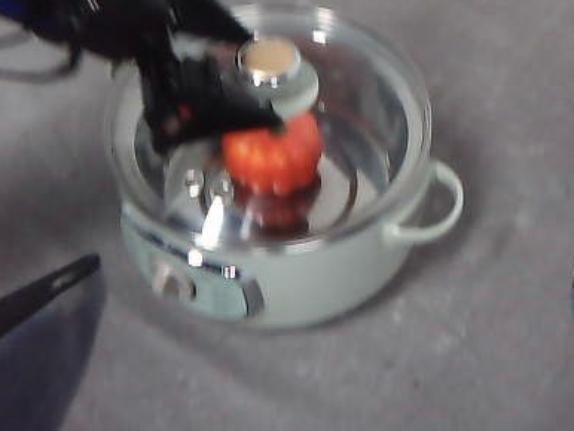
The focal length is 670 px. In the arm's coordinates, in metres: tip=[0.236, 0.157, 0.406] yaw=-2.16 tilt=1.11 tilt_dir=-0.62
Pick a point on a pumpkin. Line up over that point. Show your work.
Pumpkin: pixel (271, 155)
Spot straight below the gripper: below the picture
Error right in the picture: about -0.034 m
Error up in the picture: about 0.274 m
Picture right, in the arm's axes = (cos(yaw), sin(yaw)) = (cos(-2.16), sin(-2.16)) = (-0.556, -0.831)
Picture up, in the arm's axes = (-sin(yaw), cos(yaw)) = (0.831, -0.556)
Move = error right * picture right + error up * picture up = -0.034 * (-0.556, -0.831) + 0.274 * (0.831, -0.556) = (0.247, -0.124) m
Goal = tip + move = (0.236, 0.157) + (0.247, -0.124) = (0.483, 0.033) m
Distance to move = sqrt(0.247^2 + (-0.124)^2) = 0.276 m
Lined up to begin with (within 0.02 m)? 0.276 >= 0.02, so no
